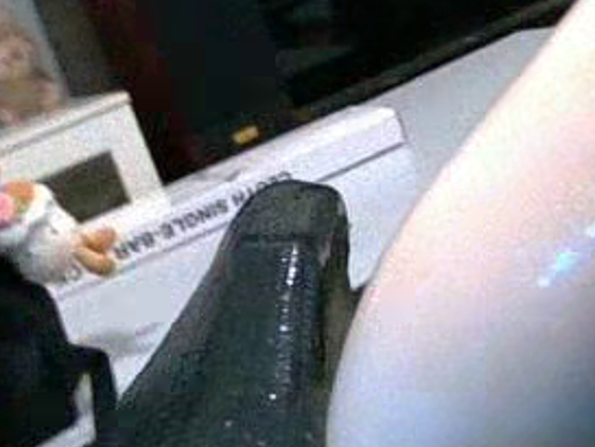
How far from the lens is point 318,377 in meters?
0.068

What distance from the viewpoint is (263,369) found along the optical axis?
2.59 inches

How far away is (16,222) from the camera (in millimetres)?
734

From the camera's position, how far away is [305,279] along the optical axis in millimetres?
74

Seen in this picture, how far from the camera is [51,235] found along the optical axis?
75.8 cm

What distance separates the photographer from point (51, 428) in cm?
72.2

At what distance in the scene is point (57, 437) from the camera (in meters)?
0.725

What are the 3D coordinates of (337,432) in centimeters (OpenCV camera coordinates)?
(0.3, 1.5, 6.5)

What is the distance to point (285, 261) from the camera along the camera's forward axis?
0.246 feet

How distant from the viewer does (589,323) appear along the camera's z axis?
0.064 metres

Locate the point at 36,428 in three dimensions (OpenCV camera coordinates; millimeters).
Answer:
(-199, 155, 707)

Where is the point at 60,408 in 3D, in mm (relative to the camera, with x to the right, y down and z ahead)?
(-186, 144, 725)
